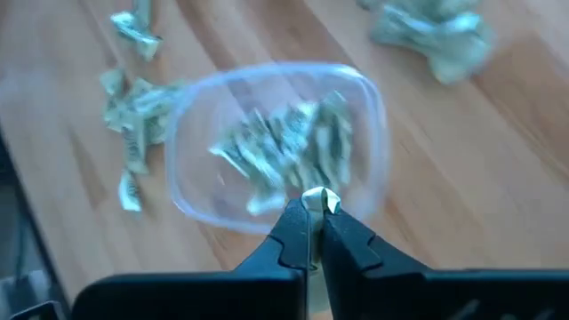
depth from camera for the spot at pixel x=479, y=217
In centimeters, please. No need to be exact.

17

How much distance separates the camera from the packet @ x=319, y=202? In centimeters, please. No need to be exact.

10

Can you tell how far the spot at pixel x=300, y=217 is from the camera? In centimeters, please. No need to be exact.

9

